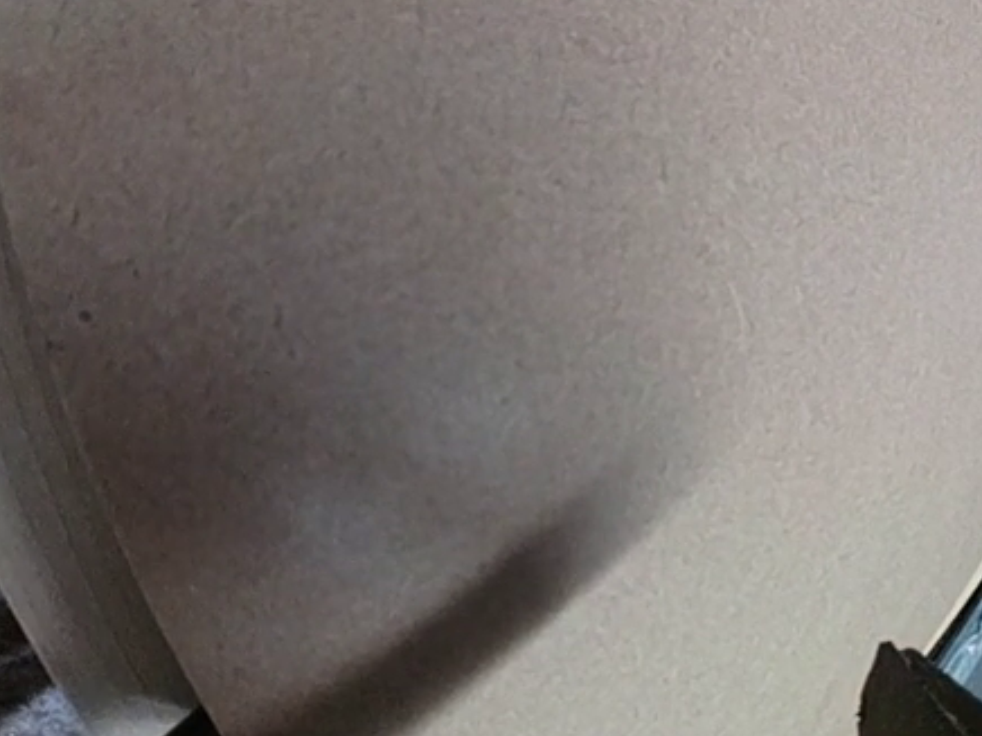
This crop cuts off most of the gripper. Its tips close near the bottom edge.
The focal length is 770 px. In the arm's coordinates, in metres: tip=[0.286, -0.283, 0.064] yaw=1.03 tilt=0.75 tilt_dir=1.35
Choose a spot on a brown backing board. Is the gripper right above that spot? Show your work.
Brown backing board: pixel (543, 172)
Where the gripper would land: (490, 640)
Gap right in the picture ≈ 0.015 m
Gap up in the picture ≈ 0.067 m
Picture right, in the arm's axes = (cos(yaw), sin(yaw)) = (cos(1.03), sin(1.03)) = (0.515, 0.857)
Picture up, in the arm's axes = (-sin(yaw), cos(yaw)) = (-0.857, 0.515)
Move = gap right × picture right + gap up × picture up = 0.015 × (0.515, 0.857) + 0.067 × (-0.857, 0.515) = (-0.050, 0.047) m
Goal = tip + move = (0.286, -0.283) + (-0.050, 0.047) = (0.236, -0.236) m
Length of the move = √((-0.050)² + 0.047²) = 0.069 m
Lined up (within 0.02 m)? 0.069 ≥ 0.02, so no
